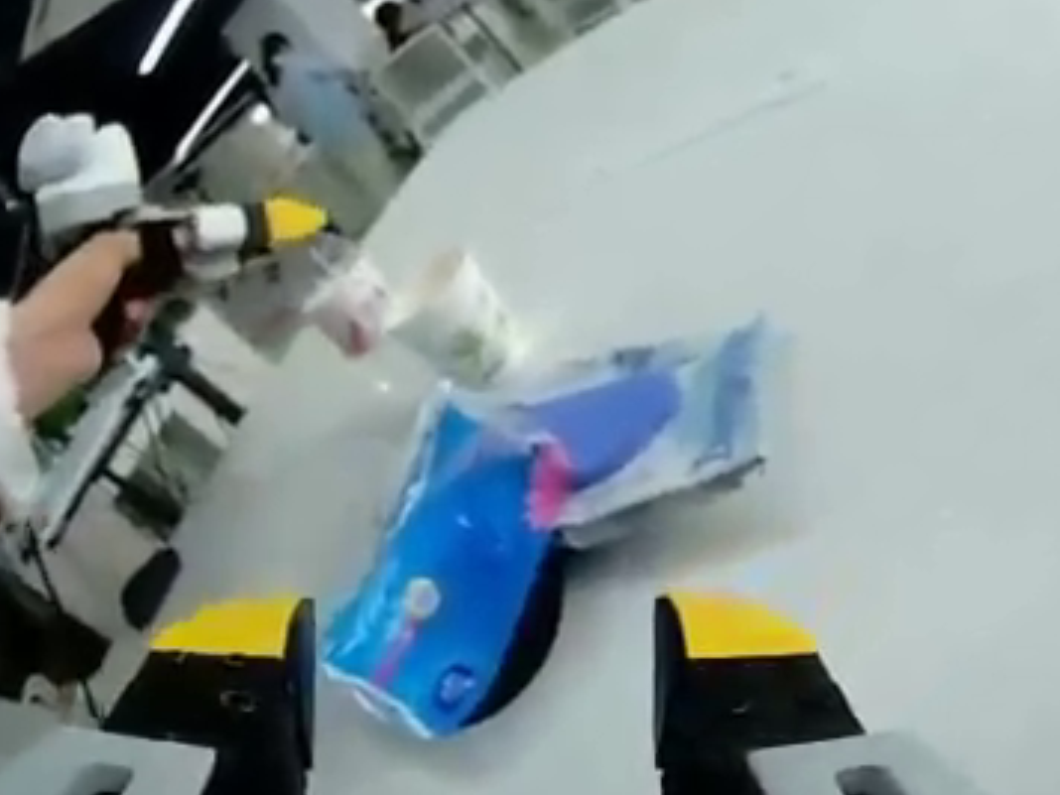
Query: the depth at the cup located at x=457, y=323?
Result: 38.8 cm.
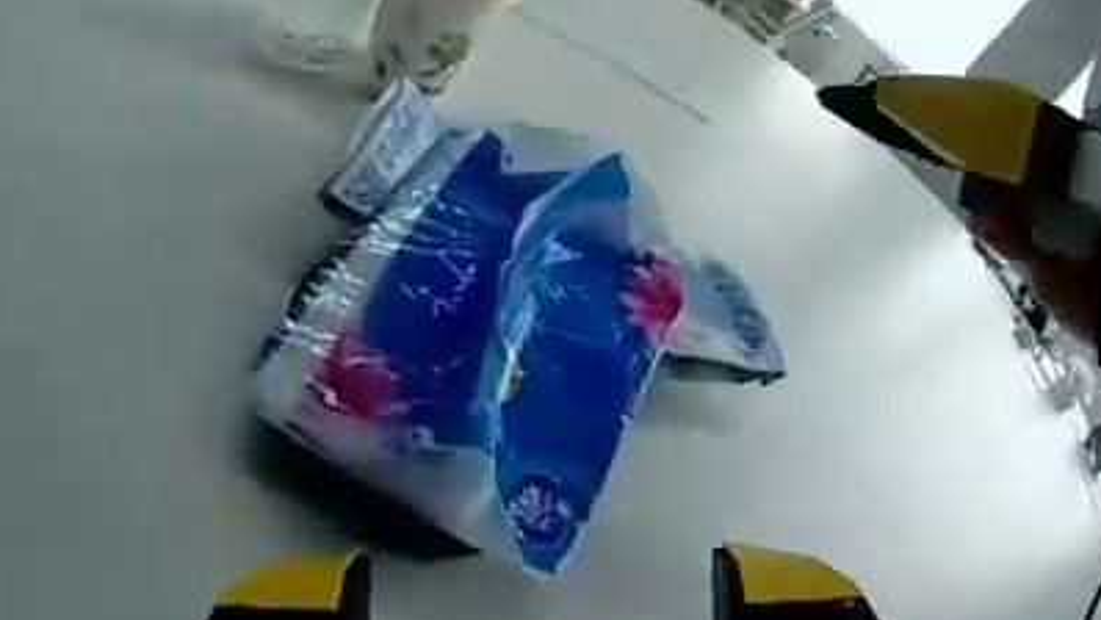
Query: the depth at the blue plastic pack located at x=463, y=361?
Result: 14.8 cm.
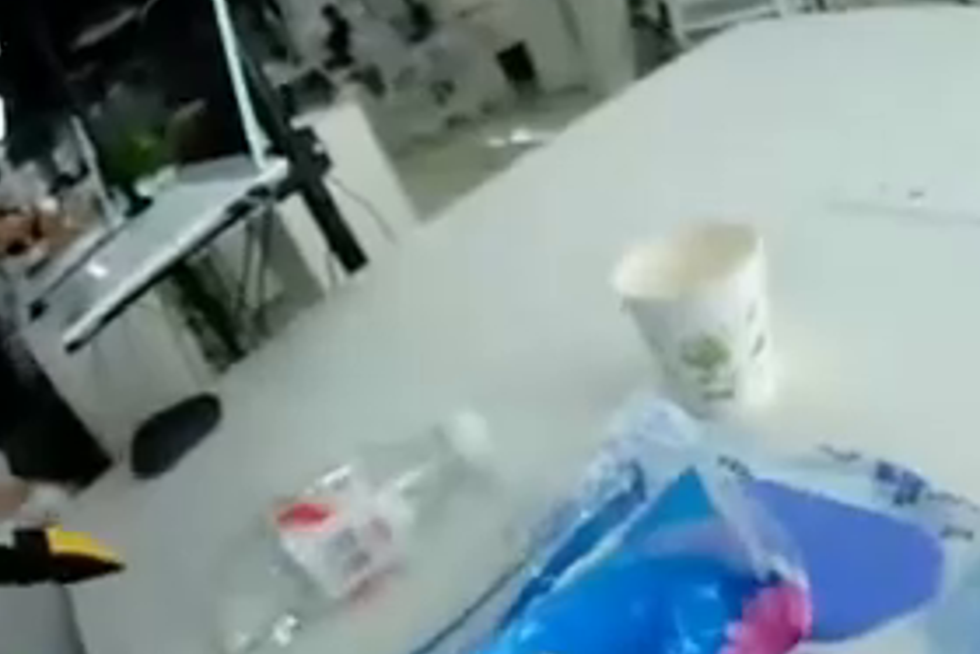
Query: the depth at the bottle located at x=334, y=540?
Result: 34.7 cm.
